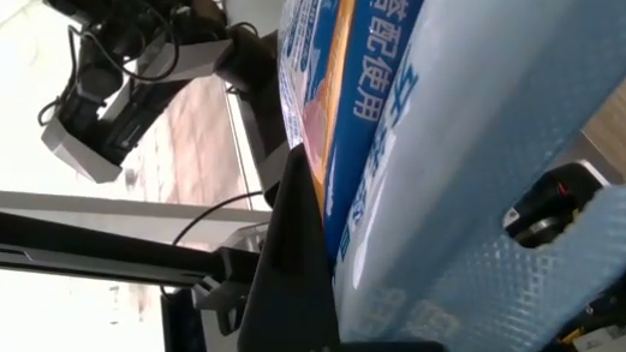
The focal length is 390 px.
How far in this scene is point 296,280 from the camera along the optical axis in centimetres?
7.5

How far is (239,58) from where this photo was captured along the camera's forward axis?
554 mm

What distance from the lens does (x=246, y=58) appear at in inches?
22.04

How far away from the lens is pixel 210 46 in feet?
1.694

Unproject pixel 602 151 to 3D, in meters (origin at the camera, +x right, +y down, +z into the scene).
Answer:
(0.228, -0.019, 0.323)

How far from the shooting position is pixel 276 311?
7.2 cm

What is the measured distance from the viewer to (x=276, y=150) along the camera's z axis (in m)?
0.558

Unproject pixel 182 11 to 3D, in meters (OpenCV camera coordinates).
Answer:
(-0.165, -0.208, 0.484)

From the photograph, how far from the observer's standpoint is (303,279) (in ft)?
0.247

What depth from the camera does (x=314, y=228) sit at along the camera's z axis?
82 millimetres

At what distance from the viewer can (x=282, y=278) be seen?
76mm
